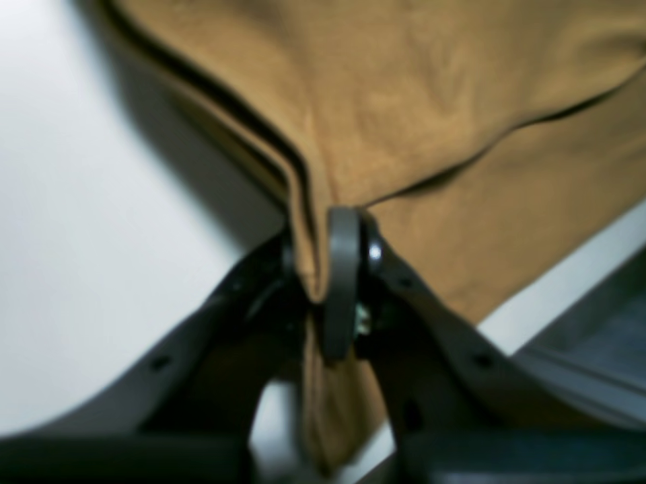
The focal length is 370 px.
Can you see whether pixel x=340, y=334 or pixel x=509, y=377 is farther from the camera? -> I think pixel x=340, y=334.
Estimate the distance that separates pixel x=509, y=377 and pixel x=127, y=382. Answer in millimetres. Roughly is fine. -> They're about 63 mm apart.
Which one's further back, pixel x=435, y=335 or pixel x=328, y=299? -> Pixel x=328, y=299 is more distant.
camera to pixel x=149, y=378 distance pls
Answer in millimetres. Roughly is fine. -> The camera is 60 mm from pixel x=149, y=378.
